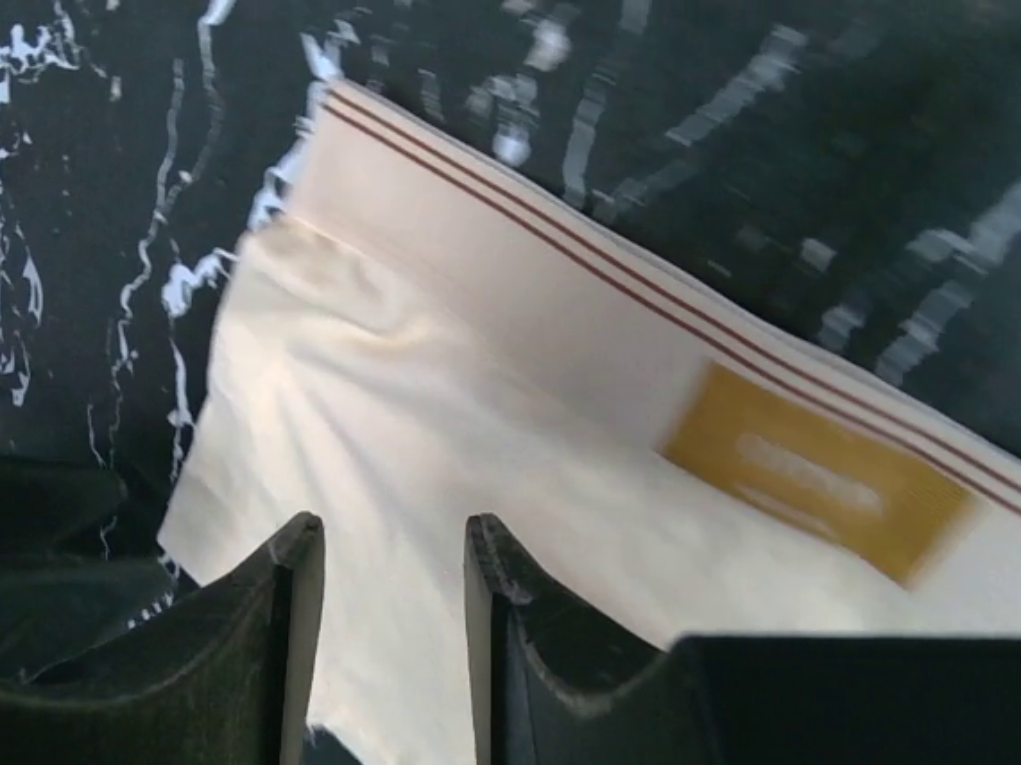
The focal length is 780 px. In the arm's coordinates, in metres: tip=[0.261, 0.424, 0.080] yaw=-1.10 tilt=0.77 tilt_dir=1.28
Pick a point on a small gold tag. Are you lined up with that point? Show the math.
Small gold tag: pixel (849, 488)
Going straight down, the gripper lands at: (538, 433)
Offset right in the image ~ 0.071 m
Offset up in the image ~ 0.003 m
Image right, in the arm's axes = (cos(yaw), sin(yaw)) = (cos(-1.10), sin(-1.10)) = (0.454, -0.891)
Image up, in the arm's axes = (-sin(yaw), cos(yaw)) = (0.891, 0.454)
Move = offset right * image right + offset up * image up = 0.071 * (0.454, -0.891) + 0.003 * (0.891, 0.454) = (0.035, -0.062) m
New position = tip + move = (0.261, 0.424) + (0.035, -0.062) = (0.296, 0.362) m
Distance to move = sqrt(0.035**2 + (-0.062)**2) = 0.071 m
Lined up (within 0.02 m)? 0.071 >= 0.02, so no
